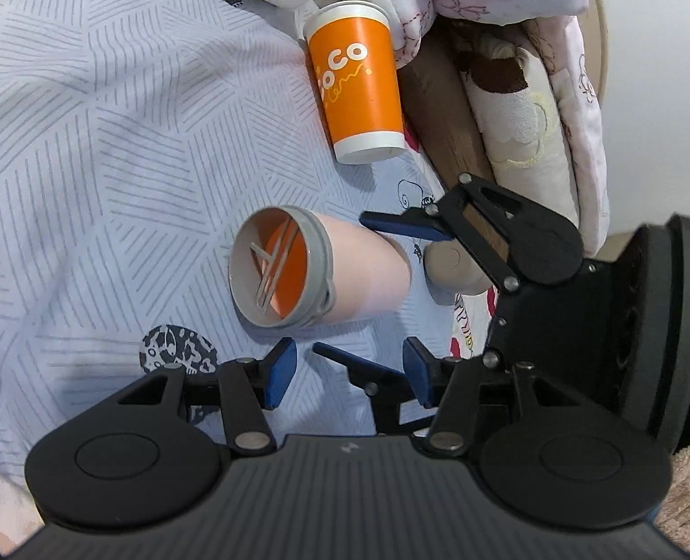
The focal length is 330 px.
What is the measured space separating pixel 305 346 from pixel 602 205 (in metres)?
0.668

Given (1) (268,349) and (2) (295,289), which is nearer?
(2) (295,289)

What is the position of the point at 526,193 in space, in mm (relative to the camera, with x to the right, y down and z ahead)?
(332, -155, 527)

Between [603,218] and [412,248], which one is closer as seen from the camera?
[412,248]

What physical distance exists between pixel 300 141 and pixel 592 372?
0.241m

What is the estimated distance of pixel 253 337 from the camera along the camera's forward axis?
178 millimetres

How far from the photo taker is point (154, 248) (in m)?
0.134

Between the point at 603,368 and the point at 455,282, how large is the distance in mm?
257

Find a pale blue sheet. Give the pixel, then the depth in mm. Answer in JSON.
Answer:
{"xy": [100, 171], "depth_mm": 110}

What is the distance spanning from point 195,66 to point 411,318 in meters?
0.305

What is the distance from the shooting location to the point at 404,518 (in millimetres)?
42

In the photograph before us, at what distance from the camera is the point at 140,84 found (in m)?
0.124

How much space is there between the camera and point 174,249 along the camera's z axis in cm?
14.4

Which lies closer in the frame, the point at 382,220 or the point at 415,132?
the point at 382,220

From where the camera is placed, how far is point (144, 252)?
13.0 cm

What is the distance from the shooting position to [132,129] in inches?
4.86

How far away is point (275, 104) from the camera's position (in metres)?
0.215

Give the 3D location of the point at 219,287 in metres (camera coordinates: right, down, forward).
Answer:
(-0.065, 0.004, 0.164)
